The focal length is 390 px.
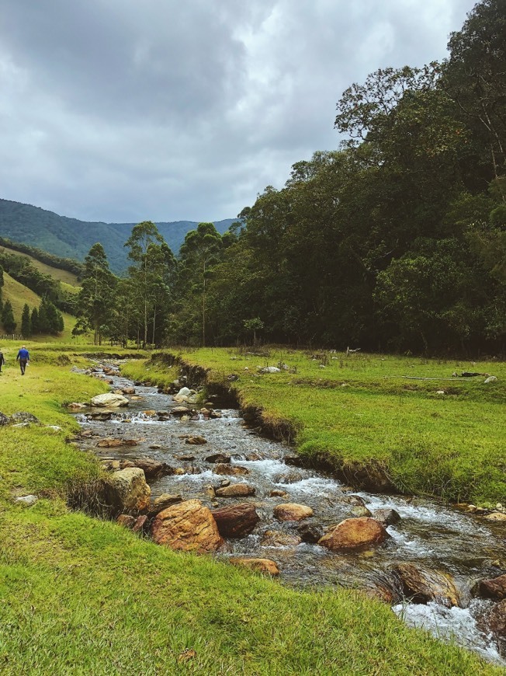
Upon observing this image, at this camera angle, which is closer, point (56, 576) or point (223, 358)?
point (56, 576)

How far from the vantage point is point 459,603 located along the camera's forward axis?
540cm

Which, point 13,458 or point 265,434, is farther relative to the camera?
point 265,434

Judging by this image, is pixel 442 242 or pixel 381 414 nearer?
pixel 381 414

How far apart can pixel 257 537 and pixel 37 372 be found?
2770cm

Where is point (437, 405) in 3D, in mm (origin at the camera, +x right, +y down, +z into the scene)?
(7226, 2632, 15188)

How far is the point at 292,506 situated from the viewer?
830cm

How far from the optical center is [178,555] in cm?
570

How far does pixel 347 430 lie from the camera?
12203 millimetres

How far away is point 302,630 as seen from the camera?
4.03m

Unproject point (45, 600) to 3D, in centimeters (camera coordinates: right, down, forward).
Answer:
(-221, 278, 412)

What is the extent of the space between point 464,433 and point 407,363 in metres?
15.8

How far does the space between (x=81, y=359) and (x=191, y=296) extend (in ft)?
83.5

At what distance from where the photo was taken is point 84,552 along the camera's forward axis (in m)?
5.44

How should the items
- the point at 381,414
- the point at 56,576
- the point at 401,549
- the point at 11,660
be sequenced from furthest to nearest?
the point at 381,414
the point at 401,549
the point at 56,576
the point at 11,660

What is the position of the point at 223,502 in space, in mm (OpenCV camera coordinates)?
(-664, 3744, 8836)

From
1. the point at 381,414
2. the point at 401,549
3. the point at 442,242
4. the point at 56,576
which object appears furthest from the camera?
the point at 442,242

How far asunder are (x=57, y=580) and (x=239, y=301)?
4905 centimetres

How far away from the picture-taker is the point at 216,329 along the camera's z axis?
194ft

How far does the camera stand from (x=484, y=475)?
9.02m

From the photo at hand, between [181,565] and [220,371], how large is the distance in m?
18.8

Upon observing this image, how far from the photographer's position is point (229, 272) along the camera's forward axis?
183 ft

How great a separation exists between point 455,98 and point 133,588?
45079 mm
